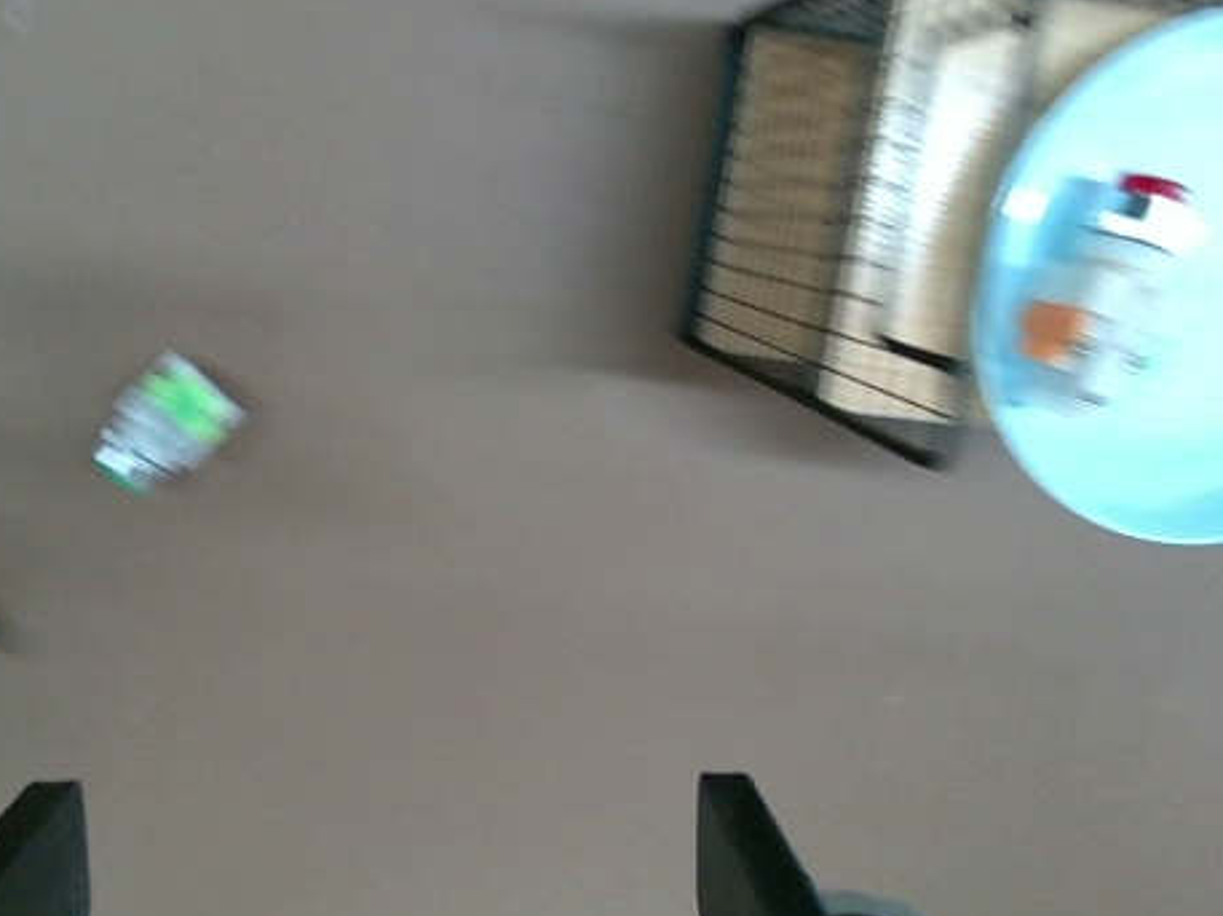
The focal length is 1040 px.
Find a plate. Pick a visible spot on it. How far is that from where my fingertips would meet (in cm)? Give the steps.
Where the fingertips would meet: at (398, 800), depth ≈ 16.4 cm
Plate: at (1176, 424), depth ≈ 38.3 cm
Forward = object depth - fingertip depth = 38.3 - 16.4 = 21.9 cm
Right of the fingertips ≈ 27.6 cm
Down from the fingertips ≈ -5.6 cm
Total distance = √(forward² + right² + down²) = √(21.9² + 27.6² + (-5.6)²) = 35.7 cm
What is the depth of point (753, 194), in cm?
50.6
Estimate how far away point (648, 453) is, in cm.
53.6
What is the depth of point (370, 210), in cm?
49.9
